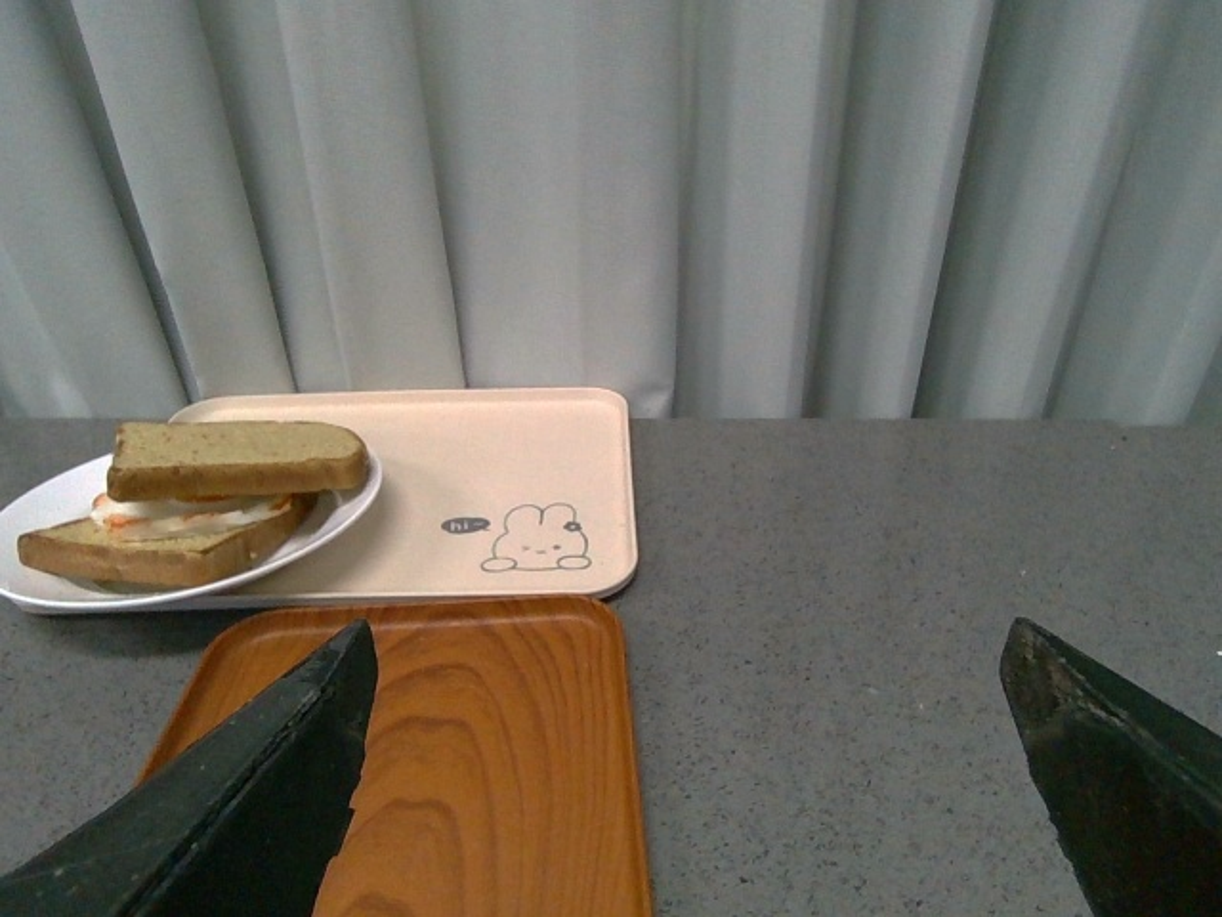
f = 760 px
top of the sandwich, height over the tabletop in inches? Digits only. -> 3.0
